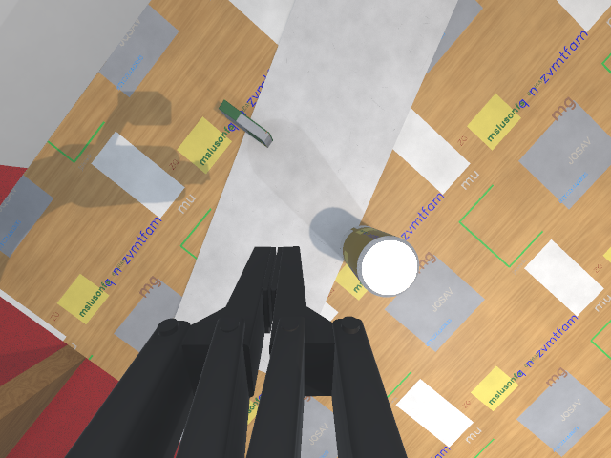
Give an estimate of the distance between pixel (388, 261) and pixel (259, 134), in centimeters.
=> 22.0
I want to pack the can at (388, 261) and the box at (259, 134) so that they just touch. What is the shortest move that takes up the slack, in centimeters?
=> 16.7
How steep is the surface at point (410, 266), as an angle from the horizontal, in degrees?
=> 0
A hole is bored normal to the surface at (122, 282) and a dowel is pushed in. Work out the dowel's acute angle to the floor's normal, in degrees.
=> 0
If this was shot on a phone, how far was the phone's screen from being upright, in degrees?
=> 84
